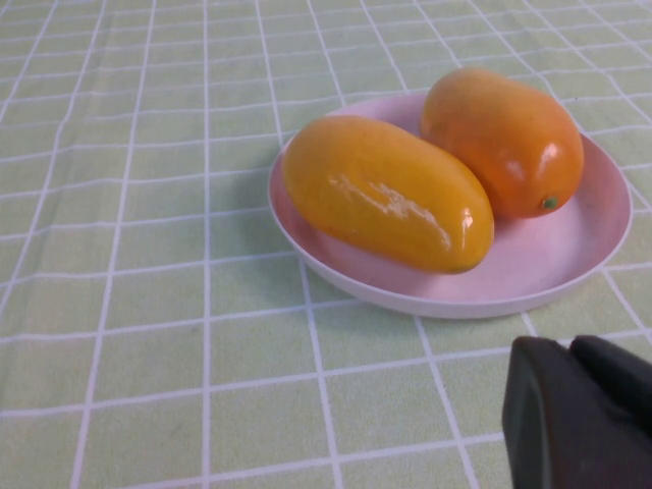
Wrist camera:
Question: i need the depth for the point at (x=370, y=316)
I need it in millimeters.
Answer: 280 millimeters

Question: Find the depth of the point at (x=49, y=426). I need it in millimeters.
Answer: 245 millimeters

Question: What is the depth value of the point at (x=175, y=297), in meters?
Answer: 0.294 meters

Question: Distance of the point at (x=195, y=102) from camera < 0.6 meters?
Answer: yes

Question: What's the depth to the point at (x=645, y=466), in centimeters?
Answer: 6.7 centimeters

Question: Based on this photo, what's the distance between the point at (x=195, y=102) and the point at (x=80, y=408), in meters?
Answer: 0.251 meters

